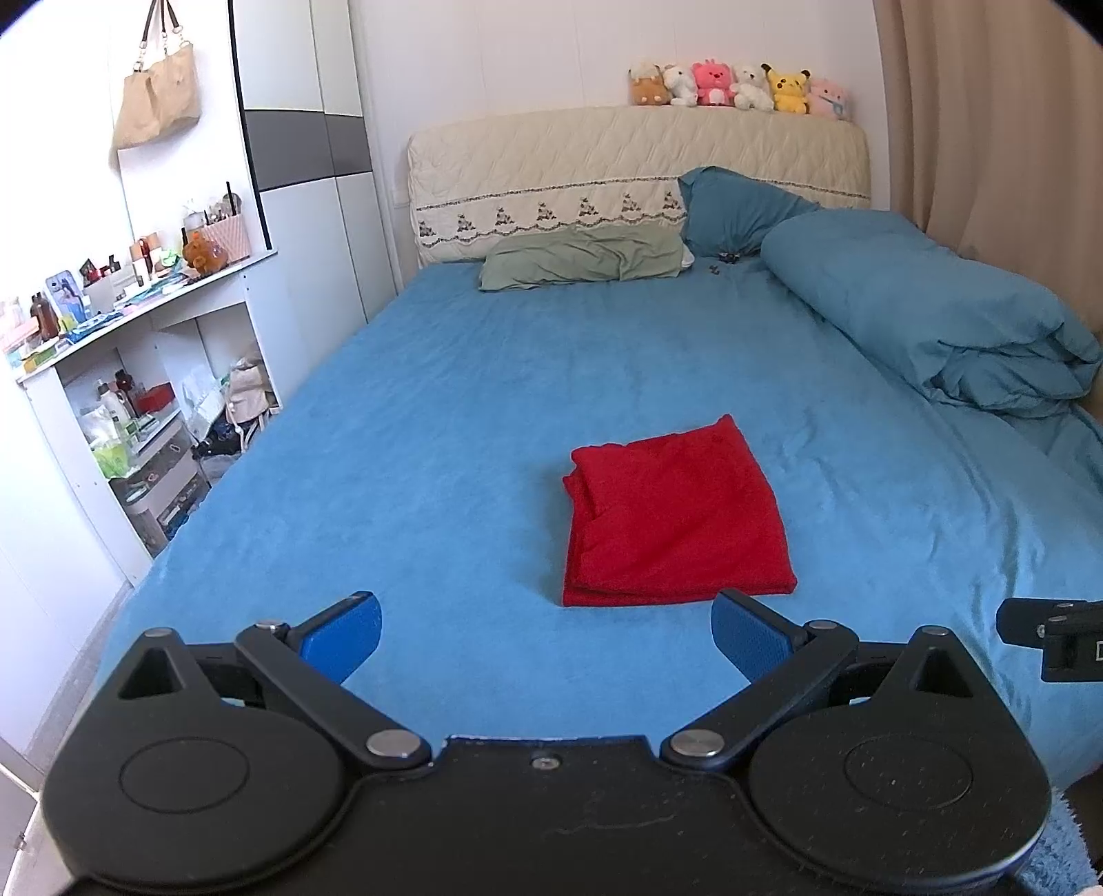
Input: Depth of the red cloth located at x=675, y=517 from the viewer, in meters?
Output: 0.519
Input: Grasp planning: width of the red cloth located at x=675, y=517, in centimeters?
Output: 21.4
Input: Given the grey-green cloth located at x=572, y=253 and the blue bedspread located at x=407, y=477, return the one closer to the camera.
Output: blue bedspread
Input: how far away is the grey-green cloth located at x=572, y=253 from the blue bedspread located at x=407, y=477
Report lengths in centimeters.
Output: 103.4
